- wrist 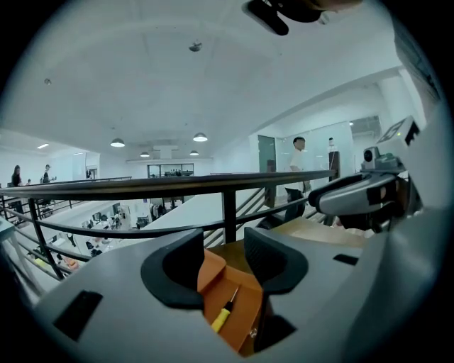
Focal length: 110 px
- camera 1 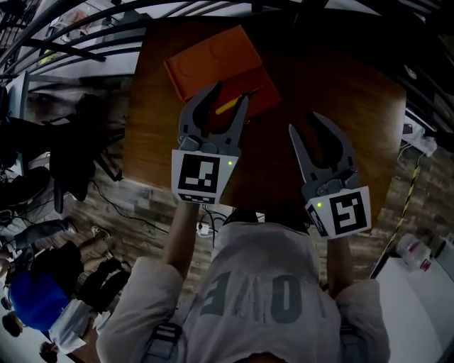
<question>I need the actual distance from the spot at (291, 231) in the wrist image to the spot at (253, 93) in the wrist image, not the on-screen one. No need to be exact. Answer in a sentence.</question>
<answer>My estimate is 3.2m.</answer>
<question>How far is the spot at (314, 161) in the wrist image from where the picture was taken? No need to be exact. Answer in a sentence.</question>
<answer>That's 3.0m.</answer>
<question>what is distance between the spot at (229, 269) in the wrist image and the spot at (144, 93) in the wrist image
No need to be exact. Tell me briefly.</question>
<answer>Somewhere around 3.9m.</answer>
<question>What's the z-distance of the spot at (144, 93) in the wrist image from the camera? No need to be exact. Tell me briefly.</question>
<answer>2.0m.</answer>
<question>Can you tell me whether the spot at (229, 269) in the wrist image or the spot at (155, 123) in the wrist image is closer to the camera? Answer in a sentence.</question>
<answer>The spot at (229, 269) in the wrist image is closest.</answer>
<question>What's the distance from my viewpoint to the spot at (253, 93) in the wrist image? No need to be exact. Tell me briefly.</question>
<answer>Approximately 2.4m.</answer>
